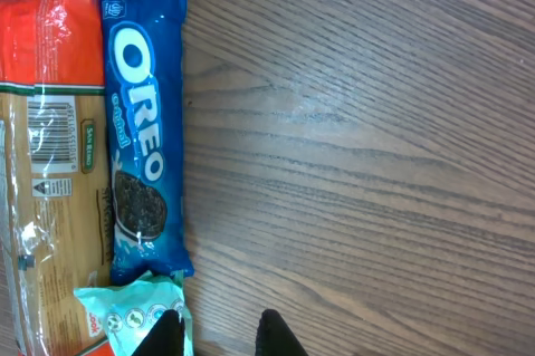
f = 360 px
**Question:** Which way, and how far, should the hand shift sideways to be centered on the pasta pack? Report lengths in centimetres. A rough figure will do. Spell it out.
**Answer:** left by eleven centimetres

